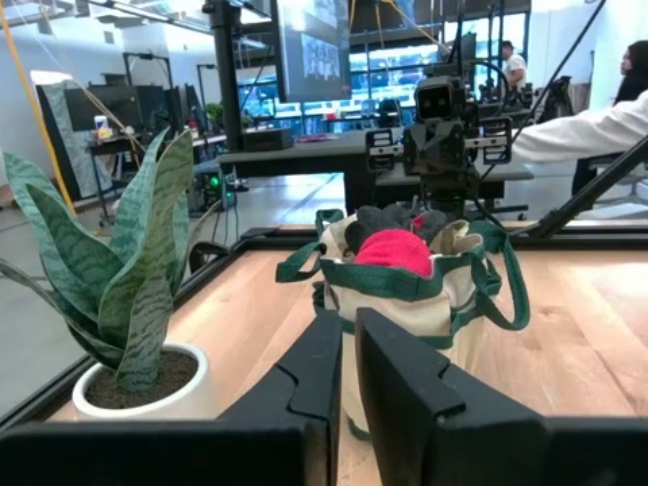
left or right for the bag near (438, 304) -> right
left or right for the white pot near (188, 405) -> left
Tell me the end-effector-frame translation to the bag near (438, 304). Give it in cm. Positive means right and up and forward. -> [7.6, -7.4, 15.4]
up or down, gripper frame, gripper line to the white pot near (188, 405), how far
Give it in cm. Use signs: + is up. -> -14.6
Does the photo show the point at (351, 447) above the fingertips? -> no
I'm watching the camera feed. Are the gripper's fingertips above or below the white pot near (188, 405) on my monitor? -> above
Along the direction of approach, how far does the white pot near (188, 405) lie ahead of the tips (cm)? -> 14.4
